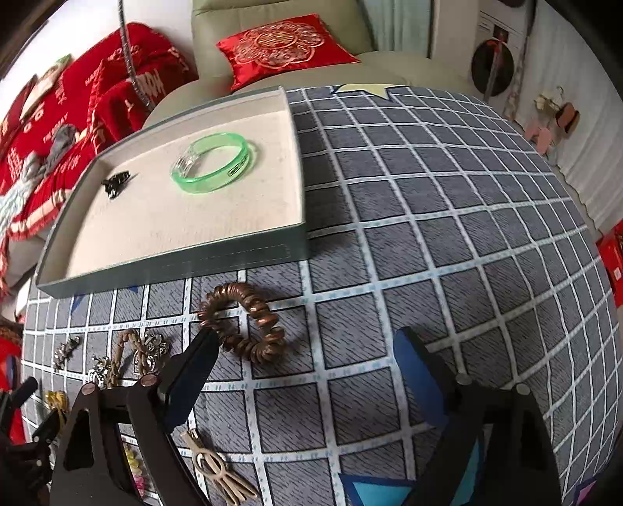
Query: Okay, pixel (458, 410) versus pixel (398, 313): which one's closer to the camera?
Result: pixel (458, 410)
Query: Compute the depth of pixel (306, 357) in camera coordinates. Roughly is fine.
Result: around 119mm
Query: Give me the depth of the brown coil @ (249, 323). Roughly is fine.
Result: around 131mm
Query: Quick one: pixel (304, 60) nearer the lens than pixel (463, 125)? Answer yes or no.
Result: no
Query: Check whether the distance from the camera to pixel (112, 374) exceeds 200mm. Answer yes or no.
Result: no
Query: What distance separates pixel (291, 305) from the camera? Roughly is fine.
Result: around 133mm
